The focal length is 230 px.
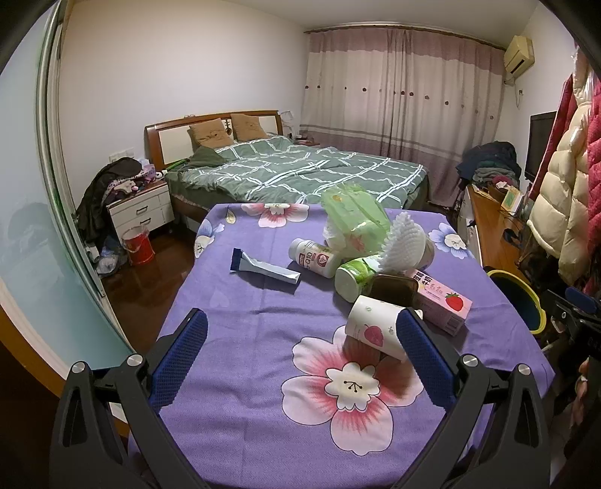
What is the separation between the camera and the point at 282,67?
2.536m

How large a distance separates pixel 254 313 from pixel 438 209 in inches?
117.50

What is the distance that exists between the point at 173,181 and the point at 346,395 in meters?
1.934

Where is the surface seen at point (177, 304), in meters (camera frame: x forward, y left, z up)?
(0.312, 0.185, -0.087)

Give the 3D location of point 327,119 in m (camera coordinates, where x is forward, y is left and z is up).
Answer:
(3.085, -0.443, 1.942)

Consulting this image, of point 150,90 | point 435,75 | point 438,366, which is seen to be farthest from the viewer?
point 435,75

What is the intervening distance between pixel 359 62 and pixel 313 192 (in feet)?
8.941

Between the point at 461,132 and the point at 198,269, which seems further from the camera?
the point at 461,132

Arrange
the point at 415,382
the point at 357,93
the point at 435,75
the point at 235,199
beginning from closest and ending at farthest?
the point at 415,382
the point at 235,199
the point at 435,75
the point at 357,93

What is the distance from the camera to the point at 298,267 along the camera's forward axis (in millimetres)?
399

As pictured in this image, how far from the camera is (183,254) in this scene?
5.501 feet

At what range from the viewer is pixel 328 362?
24.6cm

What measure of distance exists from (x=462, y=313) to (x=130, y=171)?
2.098 meters

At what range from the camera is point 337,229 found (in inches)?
14.14

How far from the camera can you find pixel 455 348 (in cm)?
24.5

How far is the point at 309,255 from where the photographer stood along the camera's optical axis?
367 millimetres

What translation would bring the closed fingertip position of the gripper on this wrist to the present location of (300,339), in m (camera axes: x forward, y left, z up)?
(0.145, -0.004, -0.080)

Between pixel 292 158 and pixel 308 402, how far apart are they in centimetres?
195.4

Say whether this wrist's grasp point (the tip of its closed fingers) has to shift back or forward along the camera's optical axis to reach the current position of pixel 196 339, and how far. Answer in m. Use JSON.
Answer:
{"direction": "back", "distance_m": 0.034}

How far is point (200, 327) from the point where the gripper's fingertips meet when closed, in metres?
0.056

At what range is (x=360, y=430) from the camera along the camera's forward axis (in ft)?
0.568

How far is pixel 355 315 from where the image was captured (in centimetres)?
25.3

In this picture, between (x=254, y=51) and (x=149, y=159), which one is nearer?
(x=149, y=159)

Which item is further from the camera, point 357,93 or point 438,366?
point 357,93

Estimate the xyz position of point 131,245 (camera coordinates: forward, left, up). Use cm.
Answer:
(140.9, 124.8, 2.2)

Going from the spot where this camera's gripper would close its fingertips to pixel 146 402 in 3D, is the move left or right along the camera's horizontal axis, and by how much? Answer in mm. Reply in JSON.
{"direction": "left", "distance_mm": 43}

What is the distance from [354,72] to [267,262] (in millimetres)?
3379
